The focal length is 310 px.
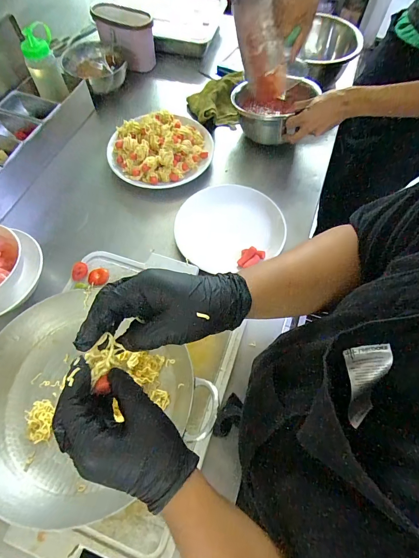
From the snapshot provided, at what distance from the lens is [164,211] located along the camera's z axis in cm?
72.9

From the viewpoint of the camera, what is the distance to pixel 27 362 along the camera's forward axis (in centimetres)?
52.3

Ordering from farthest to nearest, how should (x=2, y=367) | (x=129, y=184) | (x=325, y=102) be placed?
(x=129, y=184)
(x=325, y=102)
(x=2, y=367)

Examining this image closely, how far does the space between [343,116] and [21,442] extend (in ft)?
2.723

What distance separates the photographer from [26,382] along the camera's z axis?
1.656ft

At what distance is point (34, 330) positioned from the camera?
0.522 m

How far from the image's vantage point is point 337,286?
32.9cm

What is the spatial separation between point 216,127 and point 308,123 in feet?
0.911

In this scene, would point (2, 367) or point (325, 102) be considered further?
point (325, 102)

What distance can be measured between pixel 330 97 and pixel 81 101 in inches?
26.56

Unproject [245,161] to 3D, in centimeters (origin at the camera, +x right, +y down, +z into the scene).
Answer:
(9.0, -29.8, 78.0)

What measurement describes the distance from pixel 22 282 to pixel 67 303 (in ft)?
0.361

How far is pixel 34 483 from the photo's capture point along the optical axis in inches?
16.91

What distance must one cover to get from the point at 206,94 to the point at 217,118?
3.02 inches

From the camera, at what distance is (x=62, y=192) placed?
0.768 m

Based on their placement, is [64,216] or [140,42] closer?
[64,216]

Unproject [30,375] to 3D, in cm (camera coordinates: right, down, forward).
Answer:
(-29.6, 16.0, 51.1)

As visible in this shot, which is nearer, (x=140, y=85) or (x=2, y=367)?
(x=2, y=367)

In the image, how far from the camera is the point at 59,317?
0.536 metres

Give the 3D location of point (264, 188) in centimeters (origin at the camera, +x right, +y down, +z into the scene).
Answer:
(13.3, -21.9, 74.8)

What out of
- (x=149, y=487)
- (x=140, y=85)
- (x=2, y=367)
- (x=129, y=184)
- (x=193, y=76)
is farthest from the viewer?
(x=193, y=76)

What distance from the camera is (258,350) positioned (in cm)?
56.1

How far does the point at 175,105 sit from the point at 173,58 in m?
0.192
